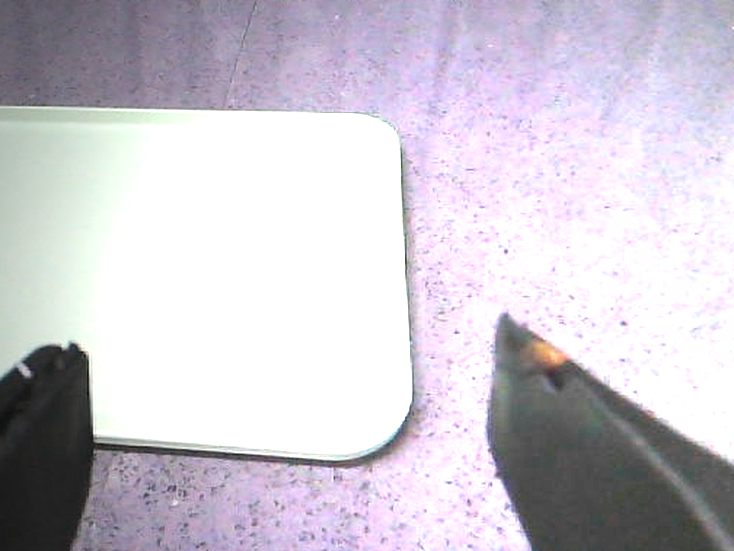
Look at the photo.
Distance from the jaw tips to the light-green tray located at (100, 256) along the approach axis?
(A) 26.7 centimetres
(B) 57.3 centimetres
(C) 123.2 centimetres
A
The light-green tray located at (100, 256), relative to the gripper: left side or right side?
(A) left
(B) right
A
